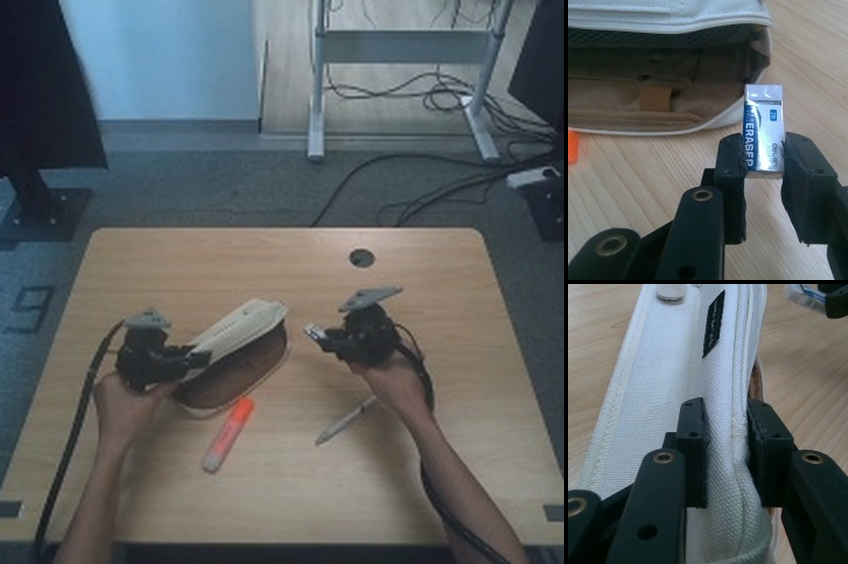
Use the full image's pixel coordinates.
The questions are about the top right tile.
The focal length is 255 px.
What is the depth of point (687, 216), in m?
0.061
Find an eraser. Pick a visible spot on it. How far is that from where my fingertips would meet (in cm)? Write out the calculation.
Where the fingertips would meet: pixel (761, 154), depth ~ 11.2 cm
Eraser: pixel (764, 132), depth ~ 9.5 cm
Ahead = object depth - fingertip depth = 9.5 - 11.2 = -1.7 cm
Right of the fingertips ~ 0.0 cm
Down from the fingertips ~ -0.9 cm
Distance = sqrt(ahead**2 + right**2 + down**2) = sqrt((-1.7)**2 + 0.0**2 + (-0.9)**2) = 1.9 cm
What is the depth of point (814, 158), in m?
0.082
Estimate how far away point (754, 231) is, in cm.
15.2
